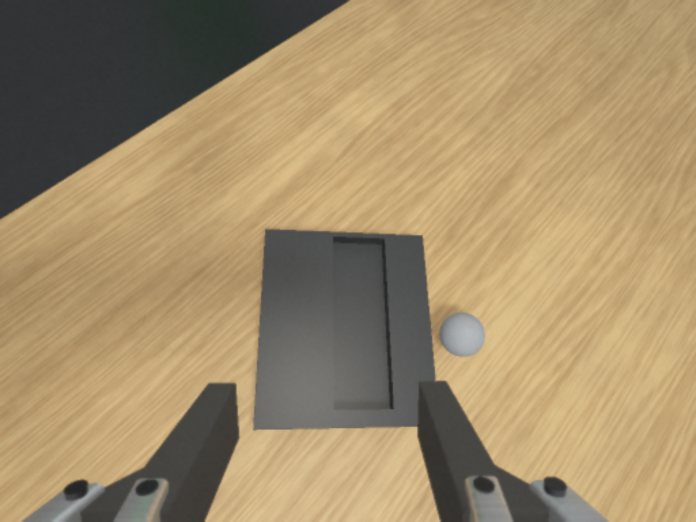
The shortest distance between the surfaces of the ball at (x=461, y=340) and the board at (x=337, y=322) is 0.007 metres.
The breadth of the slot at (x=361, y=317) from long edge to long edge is 0.051 metres.
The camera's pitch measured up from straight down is 23°.
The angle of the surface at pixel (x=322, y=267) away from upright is 90°.
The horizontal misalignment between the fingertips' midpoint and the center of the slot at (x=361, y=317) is 0.099 metres.
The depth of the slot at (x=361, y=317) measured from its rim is 0.015 metres.
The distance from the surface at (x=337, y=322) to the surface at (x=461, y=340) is 0.111 metres.
